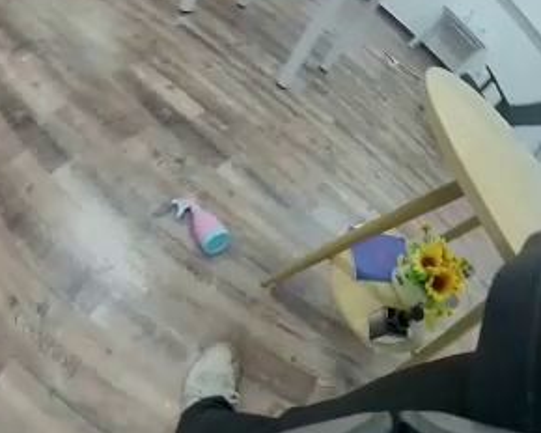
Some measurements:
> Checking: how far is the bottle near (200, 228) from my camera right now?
Close to 1.02m.
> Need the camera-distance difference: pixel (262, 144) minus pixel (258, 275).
Close to 0.35m.
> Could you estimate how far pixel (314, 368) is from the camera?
The depth is 0.89m.
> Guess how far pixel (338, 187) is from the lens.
I'd say 1.42m.
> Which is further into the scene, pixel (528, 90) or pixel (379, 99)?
The farther one is pixel (528, 90).
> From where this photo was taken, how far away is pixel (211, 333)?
Maybe 0.88m.
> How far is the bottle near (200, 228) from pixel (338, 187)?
Roughly 0.72m.
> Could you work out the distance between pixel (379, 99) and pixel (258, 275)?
1.89m or so.
